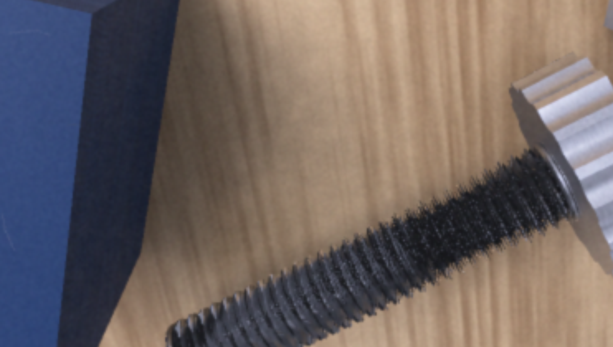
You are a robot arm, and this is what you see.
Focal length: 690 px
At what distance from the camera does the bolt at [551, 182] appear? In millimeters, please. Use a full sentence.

Measured from the camera, the bolt at [551, 182] is 116 mm away.

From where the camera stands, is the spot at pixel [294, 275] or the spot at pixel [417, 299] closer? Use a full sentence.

Comparing the spot at pixel [294, 275] and the spot at pixel [417, 299], the smaller distance from the camera belongs to the spot at pixel [294, 275].

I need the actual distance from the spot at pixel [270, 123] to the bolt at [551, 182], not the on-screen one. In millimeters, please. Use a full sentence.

The spot at pixel [270, 123] and the bolt at [551, 182] sit about 55 mm from each other.

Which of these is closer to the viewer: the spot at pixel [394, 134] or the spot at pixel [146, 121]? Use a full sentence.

Between the spot at pixel [394, 134] and the spot at pixel [146, 121], the one that comes first in depth is the spot at pixel [146, 121].

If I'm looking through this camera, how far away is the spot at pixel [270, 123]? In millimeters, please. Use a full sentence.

The depth of the spot at pixel [270, 123] is 138 mm.

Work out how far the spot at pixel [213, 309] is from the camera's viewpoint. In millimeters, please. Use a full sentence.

The distance between the lens and the spot at pixel [213, 309] is 132 mm.

